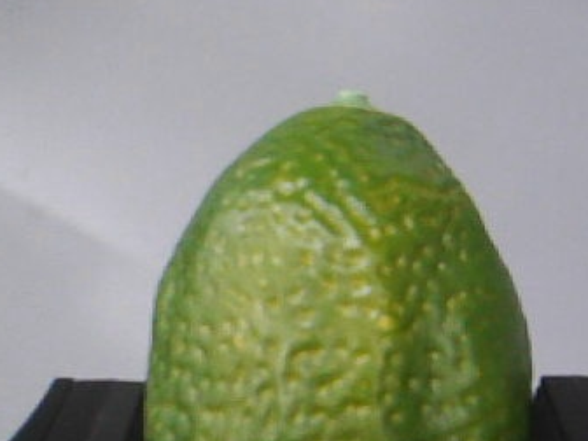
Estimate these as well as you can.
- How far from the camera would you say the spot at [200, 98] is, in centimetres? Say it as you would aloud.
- one hundred seventy-five centimetres
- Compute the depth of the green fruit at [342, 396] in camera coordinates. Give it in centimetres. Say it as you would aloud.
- eleven centimetres
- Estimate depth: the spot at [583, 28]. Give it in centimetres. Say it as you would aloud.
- one hundred fifty centimetres
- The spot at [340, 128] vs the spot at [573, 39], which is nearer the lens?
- the spot at [340, 128]
